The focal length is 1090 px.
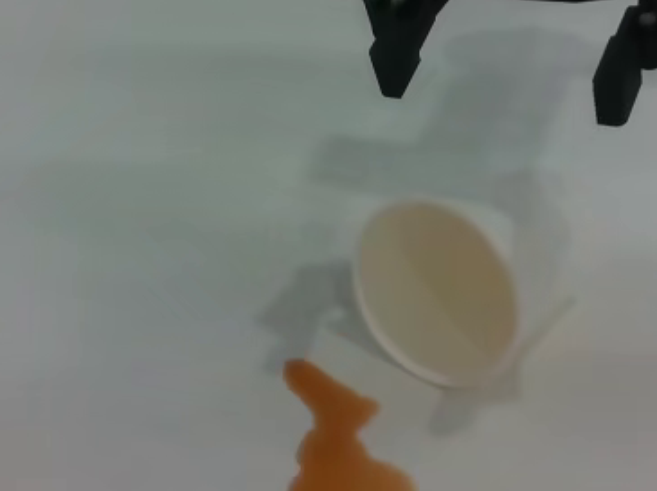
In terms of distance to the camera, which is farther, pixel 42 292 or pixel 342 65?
pixel 342 65

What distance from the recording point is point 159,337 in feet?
1.450

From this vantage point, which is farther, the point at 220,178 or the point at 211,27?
the point at 211,27

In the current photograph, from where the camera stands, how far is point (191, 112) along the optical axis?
612mm

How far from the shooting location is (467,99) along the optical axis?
2.056 ft

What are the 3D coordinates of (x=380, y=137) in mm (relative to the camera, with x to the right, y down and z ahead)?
(28, -58, 588)

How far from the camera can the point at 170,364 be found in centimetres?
42.8

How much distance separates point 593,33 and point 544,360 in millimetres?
333

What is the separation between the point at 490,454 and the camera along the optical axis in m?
0.392

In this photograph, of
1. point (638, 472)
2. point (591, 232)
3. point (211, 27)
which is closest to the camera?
point (638, 472)

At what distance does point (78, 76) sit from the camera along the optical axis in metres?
0.650

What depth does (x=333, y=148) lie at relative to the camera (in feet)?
1.891

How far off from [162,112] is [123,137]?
1.39 inches

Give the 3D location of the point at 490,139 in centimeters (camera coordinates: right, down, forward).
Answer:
(8.5, -5.6, 58.7)

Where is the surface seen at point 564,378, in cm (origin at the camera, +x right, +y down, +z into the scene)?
(8.8, 5.0, 42.7)

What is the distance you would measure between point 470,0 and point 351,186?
0.264 m

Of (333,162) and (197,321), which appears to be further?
(333,162)

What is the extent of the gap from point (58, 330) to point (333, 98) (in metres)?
0.247

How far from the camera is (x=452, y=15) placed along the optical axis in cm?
73.1

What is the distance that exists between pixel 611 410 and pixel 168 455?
0.526 ft

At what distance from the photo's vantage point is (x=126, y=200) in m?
0.530

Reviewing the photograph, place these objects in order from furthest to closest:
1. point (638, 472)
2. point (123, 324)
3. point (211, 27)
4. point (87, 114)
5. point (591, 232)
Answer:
point (211, 27) → point (87, 114) → point (591, 232) → point (123, 324) → point (638, 472)

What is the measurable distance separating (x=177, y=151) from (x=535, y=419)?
0.826 ft
